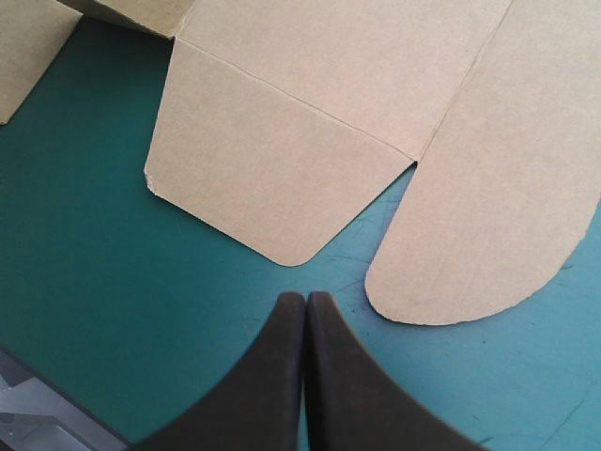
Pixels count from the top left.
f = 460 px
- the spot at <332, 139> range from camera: 25.9 cm.
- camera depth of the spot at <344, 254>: 25.3 cm.
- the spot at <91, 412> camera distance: 26.2 cm.
